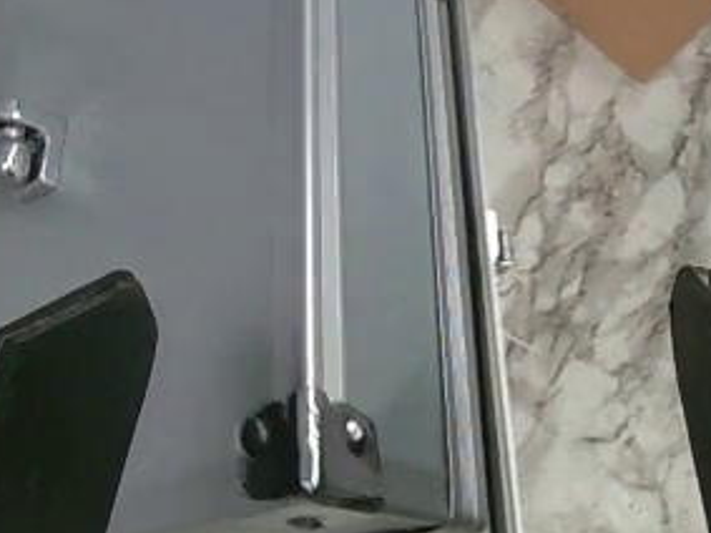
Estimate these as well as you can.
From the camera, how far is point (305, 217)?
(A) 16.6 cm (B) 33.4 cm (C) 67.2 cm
A
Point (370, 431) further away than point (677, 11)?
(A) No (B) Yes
A
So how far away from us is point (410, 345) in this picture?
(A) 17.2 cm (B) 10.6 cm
A
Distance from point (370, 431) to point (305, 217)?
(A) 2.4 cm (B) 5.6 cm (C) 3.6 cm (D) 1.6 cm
C
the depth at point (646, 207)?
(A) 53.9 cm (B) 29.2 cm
A
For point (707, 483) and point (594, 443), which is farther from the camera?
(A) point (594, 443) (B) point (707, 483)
A
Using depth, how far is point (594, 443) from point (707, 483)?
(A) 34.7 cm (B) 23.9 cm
A
